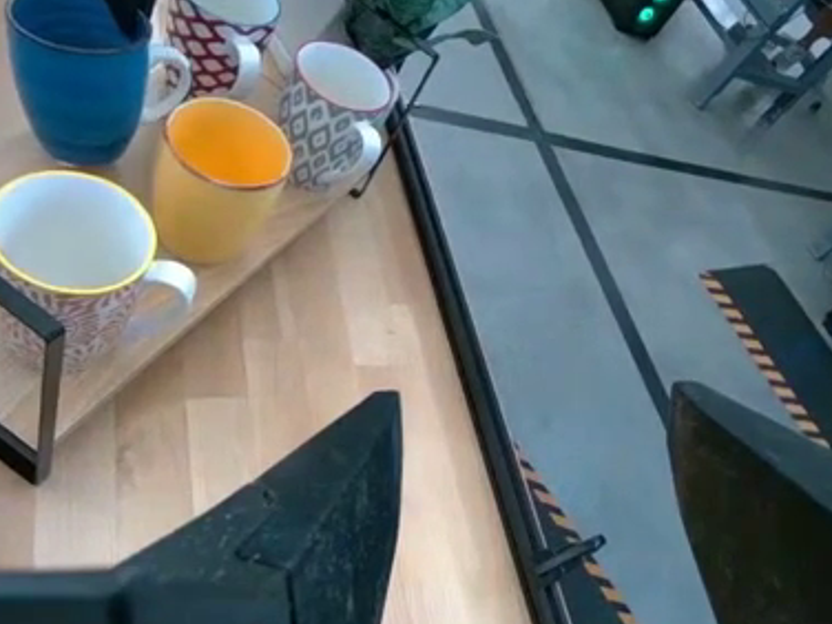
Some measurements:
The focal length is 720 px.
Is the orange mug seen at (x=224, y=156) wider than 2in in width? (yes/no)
yes

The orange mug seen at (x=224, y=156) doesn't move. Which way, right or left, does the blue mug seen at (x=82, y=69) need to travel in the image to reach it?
right

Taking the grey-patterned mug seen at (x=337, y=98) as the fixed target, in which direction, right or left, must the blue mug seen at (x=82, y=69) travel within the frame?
right

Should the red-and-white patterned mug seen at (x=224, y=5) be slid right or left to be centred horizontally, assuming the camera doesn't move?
right

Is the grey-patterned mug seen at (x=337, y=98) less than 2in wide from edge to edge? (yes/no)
no

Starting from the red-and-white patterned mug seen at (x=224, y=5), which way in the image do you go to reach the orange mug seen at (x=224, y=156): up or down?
down

